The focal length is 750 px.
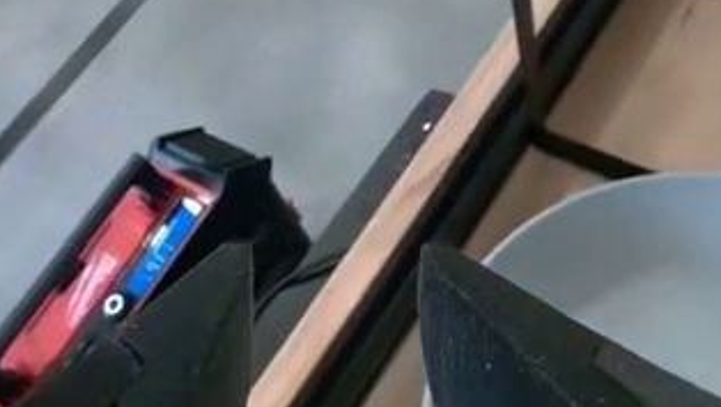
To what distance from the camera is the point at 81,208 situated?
1.502 m

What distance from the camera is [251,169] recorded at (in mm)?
983

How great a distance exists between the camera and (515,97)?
1.131ft

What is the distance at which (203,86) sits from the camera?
1.587 metres

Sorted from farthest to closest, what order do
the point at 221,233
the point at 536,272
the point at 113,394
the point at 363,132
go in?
the point at 363,132 → the point at 221,233 → the point at 536,272 → the point at 113,394

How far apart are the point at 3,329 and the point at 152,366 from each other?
34.98 inches

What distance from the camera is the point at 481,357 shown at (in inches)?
3.32

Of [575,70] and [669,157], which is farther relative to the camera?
[575,70]

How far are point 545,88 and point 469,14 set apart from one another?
1.214m

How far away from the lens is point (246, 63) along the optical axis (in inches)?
62.45

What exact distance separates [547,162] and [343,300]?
0.367ft

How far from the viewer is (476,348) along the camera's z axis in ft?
0.281

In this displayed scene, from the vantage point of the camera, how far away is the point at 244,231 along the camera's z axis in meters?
1.007

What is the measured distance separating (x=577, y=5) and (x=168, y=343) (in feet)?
1.086

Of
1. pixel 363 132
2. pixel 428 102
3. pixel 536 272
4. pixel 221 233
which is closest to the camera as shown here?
pixel 536 272

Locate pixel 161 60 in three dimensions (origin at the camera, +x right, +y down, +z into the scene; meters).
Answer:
(-0.458, -0.327, 1.655)

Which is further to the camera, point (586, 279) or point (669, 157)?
point (669, 157)

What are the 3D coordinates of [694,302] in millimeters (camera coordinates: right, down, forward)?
(127, 37, 304)

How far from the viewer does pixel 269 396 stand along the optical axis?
0.315 meters

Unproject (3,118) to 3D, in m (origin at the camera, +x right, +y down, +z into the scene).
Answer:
(-0.857, -0.202, 1.692)

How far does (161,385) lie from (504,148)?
0.290 metres

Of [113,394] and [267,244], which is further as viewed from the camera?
[267,244]

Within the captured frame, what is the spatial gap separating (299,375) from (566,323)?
0.241 meters
